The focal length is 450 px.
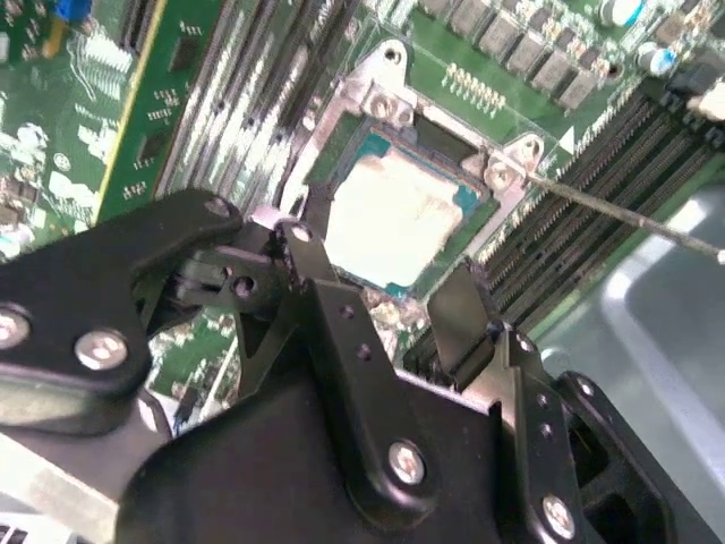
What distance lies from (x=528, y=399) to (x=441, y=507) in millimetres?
34

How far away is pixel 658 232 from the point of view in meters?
0.105

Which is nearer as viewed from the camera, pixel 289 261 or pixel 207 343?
pixel 289 261

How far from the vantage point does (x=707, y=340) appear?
14.0cm

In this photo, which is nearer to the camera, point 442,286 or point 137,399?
point 137,399

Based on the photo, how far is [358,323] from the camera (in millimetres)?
84

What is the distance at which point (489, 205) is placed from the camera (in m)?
0.163

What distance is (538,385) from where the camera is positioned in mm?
97

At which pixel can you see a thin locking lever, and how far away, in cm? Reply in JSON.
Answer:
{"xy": [623, 214], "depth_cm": 11.2}

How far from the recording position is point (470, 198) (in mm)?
157

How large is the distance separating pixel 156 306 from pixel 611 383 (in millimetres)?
153

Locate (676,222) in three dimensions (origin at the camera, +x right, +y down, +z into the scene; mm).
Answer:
(118, -18, 166)

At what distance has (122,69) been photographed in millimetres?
140

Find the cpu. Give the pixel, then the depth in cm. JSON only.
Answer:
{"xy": [397, 217], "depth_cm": 15.9}

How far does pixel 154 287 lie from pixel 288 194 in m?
0.086

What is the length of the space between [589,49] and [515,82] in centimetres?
2.3

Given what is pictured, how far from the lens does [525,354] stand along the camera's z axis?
0.115 m

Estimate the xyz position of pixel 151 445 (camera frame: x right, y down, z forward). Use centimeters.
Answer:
(-2.8, 2.4, 6.0)

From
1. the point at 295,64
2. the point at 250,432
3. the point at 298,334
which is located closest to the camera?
the point at 250,432
